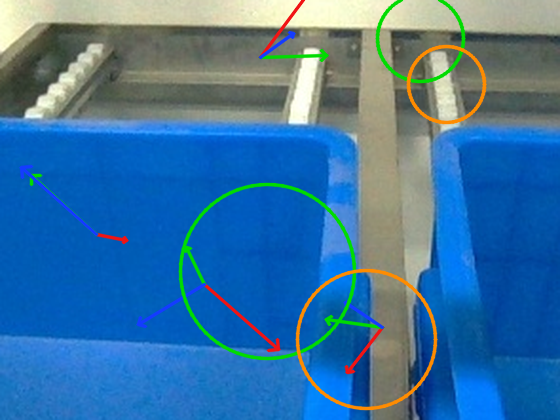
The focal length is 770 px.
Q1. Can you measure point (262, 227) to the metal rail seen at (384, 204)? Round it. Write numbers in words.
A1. twenty-two centimetres

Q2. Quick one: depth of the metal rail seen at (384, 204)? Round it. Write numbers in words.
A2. sixty-four centimetres

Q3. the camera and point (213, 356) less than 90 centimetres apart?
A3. yes

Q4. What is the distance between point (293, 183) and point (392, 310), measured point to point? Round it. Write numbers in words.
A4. thirteen centimetres

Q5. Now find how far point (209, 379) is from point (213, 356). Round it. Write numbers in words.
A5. two centimetres

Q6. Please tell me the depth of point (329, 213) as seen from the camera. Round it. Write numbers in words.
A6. thirty-five centimetres

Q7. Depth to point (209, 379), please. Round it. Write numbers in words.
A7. forty-eight centimetres

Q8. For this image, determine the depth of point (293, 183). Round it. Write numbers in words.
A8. forty-three centimetres

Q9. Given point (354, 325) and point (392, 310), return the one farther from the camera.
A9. point (392, 310)

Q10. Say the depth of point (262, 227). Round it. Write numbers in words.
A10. forty-five centimetres

